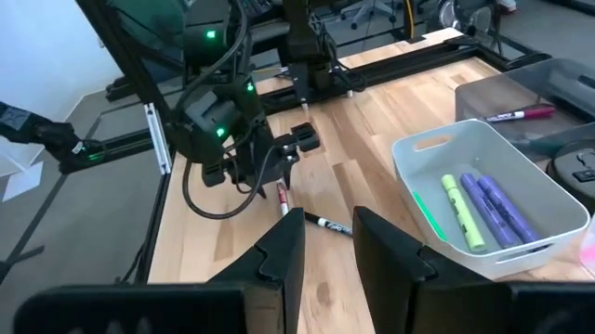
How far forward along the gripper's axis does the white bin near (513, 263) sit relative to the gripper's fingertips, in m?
Approximately 0.161 metres.
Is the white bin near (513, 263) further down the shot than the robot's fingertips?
Yes.
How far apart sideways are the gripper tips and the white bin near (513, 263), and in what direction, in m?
0.211 metres right.
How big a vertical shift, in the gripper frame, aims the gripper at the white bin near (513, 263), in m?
0.148 metres down.
